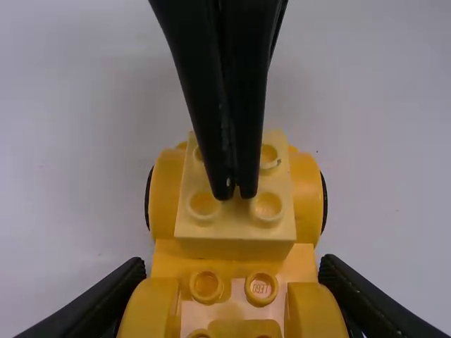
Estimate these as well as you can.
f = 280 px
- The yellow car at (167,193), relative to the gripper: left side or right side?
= left
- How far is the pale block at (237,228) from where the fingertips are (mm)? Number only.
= 30
